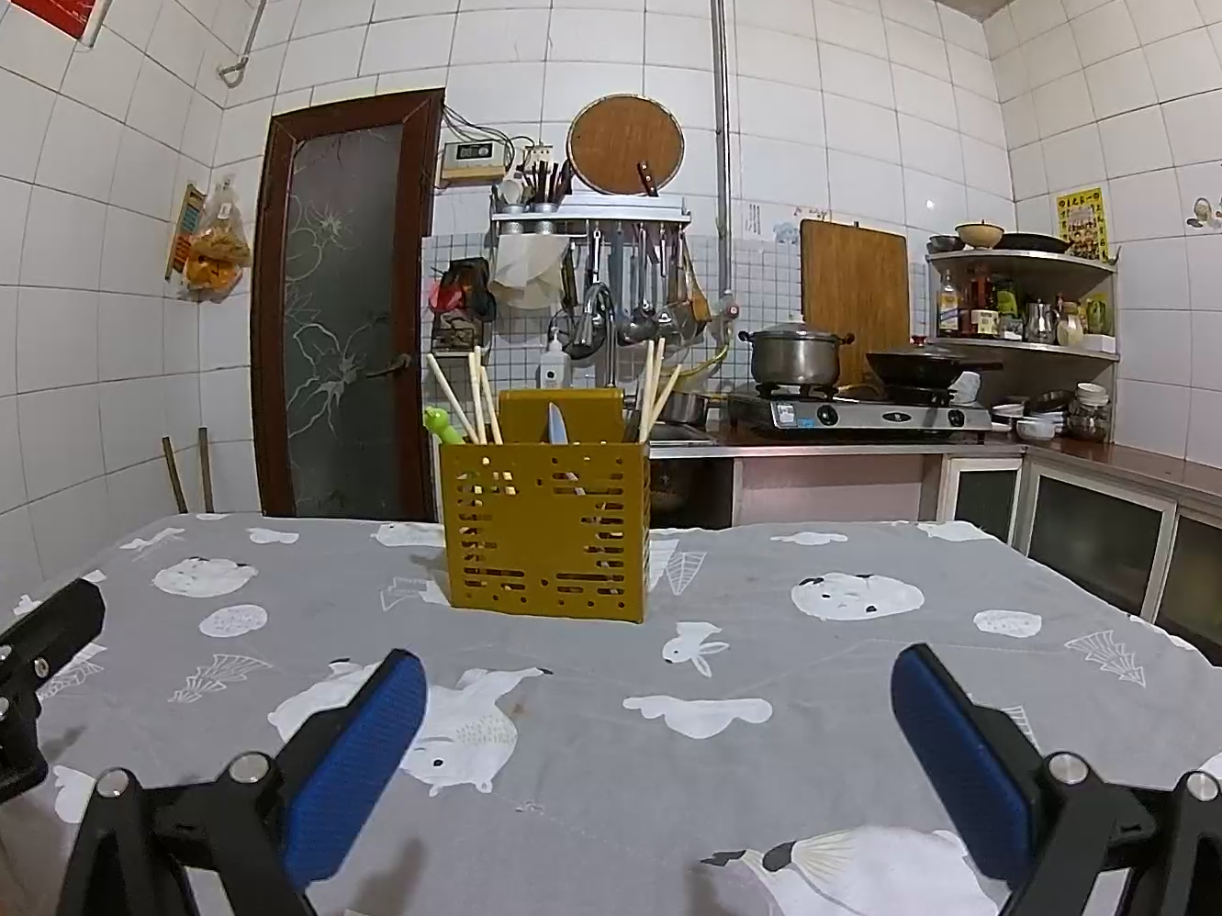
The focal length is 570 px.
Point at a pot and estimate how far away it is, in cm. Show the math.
Position in the image: (789, 354)
Edges: (795, 386), (797, 322)
Size in the image = sqrt((797 - 795)^2 + (386 - 322)^2) = 64 px
Actual size ≈ 16.6 cm
Distance = focal length * actual size / size in the image = 570 * 16.6 / 64 = 147.8 cm
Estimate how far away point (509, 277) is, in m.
1.441
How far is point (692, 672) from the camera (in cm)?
33.3
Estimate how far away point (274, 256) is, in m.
1.444
